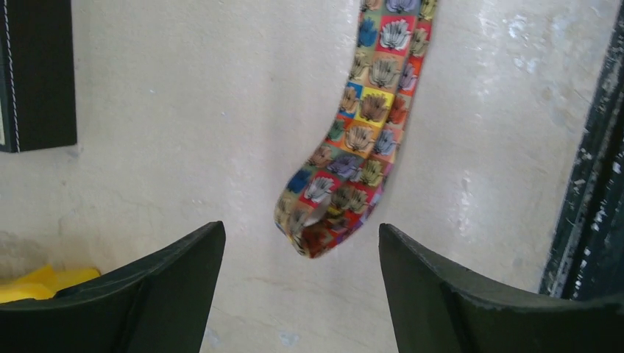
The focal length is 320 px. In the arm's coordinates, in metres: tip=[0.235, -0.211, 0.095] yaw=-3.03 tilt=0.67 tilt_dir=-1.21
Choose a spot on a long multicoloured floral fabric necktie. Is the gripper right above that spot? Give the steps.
Long multicoloured floral fabric necktie: at (341, 176)
Going straight down, the gripper lands at: (324, 194)
Error right in the image ≈ 0.010 m
Error up in the image ≈ 0.011 m
Image right, in the arm's axes = (cos(yaw), sin(yaw)) = (cos(-3.03), sin(-3.03)) = (-0.994, -0.111)
Image up, in the arm's axes = (-sin(yaw), cos(yaw)) = (0.111, -0.994)
Move = error right × image right + error up × image up = 0.010 × (-0.994, -0.111) + 0.011 × (0.111, -0.994) = (-0.009, -0.012) m
Goal = tip + move = (0.235, -0.211) + (-0.009, -0.012) = (0.226, -0.223) m
Distance to move = √((-0.009)² + (-0.012)²) = 0.015 m
Lined up (within 0.02 m)? 0.015 < 0.02, so yes
